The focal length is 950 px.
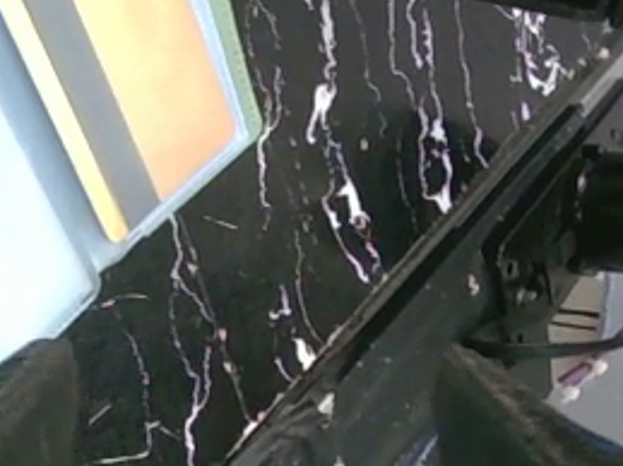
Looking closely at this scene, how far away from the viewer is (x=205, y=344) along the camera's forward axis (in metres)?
0.277

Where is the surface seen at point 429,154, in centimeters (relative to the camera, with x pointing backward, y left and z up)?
(-37.7, -4.6, 3.1)

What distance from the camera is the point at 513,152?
0.441 m

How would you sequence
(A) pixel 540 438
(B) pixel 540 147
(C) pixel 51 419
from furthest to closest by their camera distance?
(B) pixel 540 147, (C) pixel 51 419, (A) pixel 540 438

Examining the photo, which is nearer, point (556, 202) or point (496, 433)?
point (496, 433)

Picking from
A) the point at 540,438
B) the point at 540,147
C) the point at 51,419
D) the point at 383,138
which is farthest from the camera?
the point at 540,147

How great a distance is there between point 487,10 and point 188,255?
0.664 feet

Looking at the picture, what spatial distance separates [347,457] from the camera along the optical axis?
35.4 centimetres

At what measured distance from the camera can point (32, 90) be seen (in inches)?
8.06

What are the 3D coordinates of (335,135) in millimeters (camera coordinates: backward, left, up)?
(-322, -8, 33)

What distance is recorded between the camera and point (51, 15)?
0.207 meters

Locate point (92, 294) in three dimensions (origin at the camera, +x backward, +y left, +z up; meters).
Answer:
(-0.222, 0.052, -0.015)

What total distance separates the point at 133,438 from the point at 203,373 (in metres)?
0.031

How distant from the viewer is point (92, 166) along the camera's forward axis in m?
0.220

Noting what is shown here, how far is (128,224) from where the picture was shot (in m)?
0.232

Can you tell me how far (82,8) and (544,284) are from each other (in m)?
0.305

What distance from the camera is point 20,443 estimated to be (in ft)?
0.396

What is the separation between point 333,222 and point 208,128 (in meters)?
0.084

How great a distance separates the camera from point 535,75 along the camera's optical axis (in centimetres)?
45.2

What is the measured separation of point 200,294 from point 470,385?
0.496ft

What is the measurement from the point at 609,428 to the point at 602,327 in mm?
83

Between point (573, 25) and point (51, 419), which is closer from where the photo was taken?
point (51, 419)

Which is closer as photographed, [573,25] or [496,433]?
[496,433]
